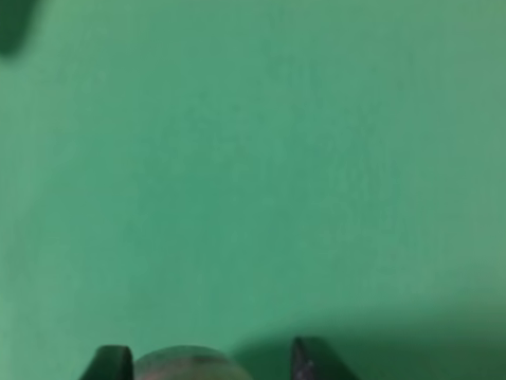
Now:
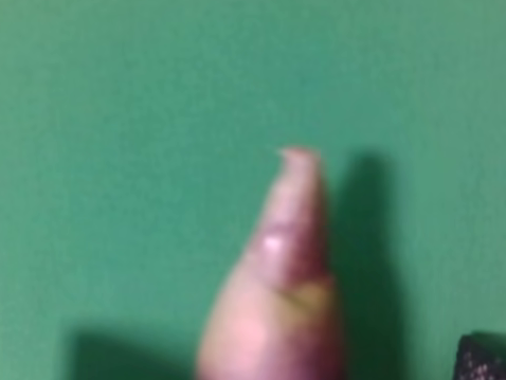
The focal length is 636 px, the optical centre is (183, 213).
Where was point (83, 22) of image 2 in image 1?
out of view
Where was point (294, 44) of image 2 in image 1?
out of view
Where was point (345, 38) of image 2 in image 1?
out of view
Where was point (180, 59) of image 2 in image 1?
out of view
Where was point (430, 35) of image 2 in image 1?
out of view
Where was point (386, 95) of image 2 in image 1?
out of view
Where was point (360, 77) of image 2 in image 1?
out of view
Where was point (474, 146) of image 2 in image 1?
out of view
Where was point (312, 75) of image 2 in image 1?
out of view
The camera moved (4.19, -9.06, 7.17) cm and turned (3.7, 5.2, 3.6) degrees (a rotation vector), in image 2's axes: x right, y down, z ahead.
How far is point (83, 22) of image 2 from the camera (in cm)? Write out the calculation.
In image 1: out of view, so can't triangulate
Depth by eye ≈ 11.8 cm
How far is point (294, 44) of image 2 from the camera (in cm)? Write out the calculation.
In image 1: out of view, so can't triangulate
Depth by eye ≈ 11.0 cm
